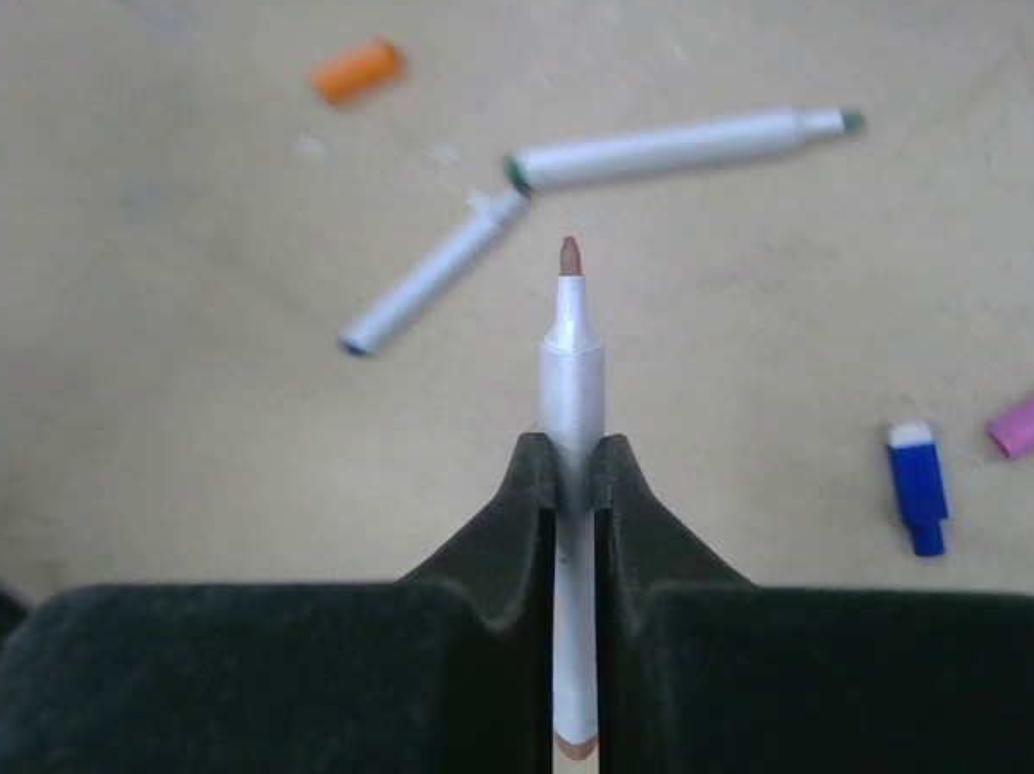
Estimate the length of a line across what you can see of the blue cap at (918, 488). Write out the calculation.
True span ≈ 3.8 cm
Opposite edges: (908, 423), (929, 555)
Apparent span = √((929 - 908)² + (555 - 423)²) = 134 px
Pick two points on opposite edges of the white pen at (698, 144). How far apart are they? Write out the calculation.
True span ≈ 11.1 cm
Opposite edges: (508, 174), (862, 119)
Apparent span = √((862 - 508)² + (174 - 119)²) = 358 px
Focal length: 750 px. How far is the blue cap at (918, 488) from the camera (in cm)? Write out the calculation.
Depth = focal length · true span / apparent span = 750 · 3.8 / 134 = 21.3 cm
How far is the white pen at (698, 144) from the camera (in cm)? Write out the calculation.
Depth = focal length · true span / apparent span = 750 · 11.1 / 358 = 23.3 cm
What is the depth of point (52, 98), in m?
0.31
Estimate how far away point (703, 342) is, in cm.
23.7
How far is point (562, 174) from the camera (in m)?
0.24
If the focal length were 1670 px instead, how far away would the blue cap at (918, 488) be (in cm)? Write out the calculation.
Depth = focal length · true span / apparent span = 1670 · 3.8 / 134 = 47.4 cm
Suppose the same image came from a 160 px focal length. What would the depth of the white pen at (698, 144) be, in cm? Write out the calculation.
Depth = focal length · true span / apparent span = 160 · 11.1 / 358 = 5.0 cm
